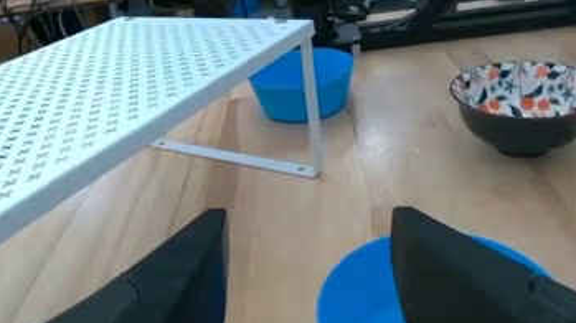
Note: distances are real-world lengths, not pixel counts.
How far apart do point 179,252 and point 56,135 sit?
0.742 feet

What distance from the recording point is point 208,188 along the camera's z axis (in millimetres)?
475

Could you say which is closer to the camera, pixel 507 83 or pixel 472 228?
pixel 472 228

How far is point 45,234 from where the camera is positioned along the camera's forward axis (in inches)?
17.47

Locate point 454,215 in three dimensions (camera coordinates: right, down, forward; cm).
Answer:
(12.2, 3.9, 40.1)

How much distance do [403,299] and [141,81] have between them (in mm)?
276

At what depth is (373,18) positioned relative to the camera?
790 millimetres

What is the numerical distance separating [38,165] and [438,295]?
0.715 feet

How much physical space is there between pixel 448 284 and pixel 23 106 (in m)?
0.315

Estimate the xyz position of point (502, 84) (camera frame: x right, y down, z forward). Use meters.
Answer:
(0.194, -0.070, 0.491)

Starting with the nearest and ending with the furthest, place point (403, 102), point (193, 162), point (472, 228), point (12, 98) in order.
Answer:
1. point (12, 98)
2. point (472, 228)
3. point (193, 162)
4. point (403, 102)

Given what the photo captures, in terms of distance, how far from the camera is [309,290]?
350 mm

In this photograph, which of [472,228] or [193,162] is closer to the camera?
[472,228]

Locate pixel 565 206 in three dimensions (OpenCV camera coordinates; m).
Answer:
(0.199, 0.032, 0.394)

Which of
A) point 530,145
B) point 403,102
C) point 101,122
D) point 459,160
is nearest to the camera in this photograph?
point 101,122

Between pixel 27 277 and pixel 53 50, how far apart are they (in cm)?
18.8

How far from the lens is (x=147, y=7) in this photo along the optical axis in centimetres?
208.7

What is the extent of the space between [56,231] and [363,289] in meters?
0.277

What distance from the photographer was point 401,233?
0.101 metres

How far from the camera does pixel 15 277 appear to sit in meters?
0.397

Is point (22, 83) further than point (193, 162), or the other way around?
point (193, 162)

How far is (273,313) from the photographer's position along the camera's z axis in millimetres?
336

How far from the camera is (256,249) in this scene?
39.2 cm
